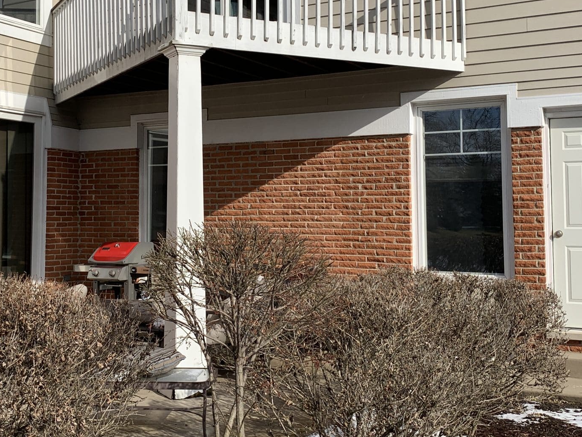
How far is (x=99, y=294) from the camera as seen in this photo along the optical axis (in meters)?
8.84

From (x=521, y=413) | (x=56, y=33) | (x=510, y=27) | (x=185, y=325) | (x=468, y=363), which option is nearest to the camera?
(x=185, y=325)

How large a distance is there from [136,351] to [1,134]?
5.71 meters

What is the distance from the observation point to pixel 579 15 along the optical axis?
7.61 metres

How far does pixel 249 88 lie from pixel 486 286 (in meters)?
4.18

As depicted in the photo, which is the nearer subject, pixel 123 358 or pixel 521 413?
pixel 123 358

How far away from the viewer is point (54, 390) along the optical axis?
3.34 metres

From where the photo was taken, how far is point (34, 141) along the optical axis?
9.75 meters

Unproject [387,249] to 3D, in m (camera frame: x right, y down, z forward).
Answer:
(1.09, 0.34, 8.44)

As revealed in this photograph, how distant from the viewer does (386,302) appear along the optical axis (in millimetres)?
4372

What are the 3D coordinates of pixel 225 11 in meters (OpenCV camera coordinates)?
(-0.61, -1.94, 6.66)

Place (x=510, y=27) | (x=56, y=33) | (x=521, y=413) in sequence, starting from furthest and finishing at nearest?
(x=56, y=33), (x=510, y=27), (x=521, y=413)

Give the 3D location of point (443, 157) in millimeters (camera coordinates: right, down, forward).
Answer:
(1711, -697, 8365)

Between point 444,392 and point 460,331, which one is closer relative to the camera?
point 444,392

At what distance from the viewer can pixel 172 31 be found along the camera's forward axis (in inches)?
255

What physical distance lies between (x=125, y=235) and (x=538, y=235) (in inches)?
215

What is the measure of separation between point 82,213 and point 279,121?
3.35 metres

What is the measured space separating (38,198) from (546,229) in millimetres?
6417

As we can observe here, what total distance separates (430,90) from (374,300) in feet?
14.6

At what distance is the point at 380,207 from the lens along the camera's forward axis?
8477 millimetres

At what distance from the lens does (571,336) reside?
7.60 m

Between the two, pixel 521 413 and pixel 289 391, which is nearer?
pixel 289 391

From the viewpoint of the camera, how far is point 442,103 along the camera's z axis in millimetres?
8302
